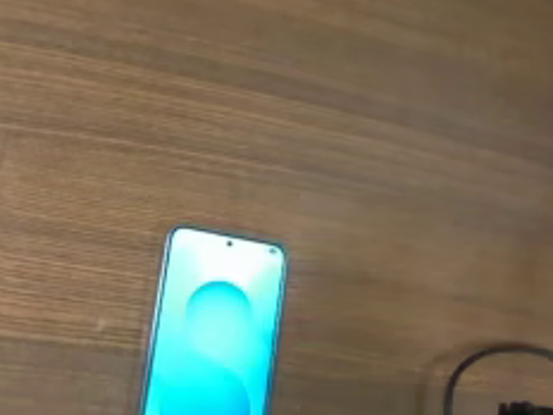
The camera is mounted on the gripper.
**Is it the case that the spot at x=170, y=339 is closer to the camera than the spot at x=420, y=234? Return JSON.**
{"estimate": true}

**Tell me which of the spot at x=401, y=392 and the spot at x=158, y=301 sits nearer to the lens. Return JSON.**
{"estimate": "spot at x=158, y=301"}

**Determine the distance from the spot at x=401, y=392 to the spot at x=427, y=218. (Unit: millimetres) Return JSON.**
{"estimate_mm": 106}

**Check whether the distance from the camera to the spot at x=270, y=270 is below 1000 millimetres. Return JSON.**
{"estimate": true}

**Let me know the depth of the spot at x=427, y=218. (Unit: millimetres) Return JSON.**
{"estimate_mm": 500}

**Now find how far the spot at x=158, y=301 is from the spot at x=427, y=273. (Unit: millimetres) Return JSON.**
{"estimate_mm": 174}

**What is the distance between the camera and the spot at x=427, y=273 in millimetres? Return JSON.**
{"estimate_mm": 495}

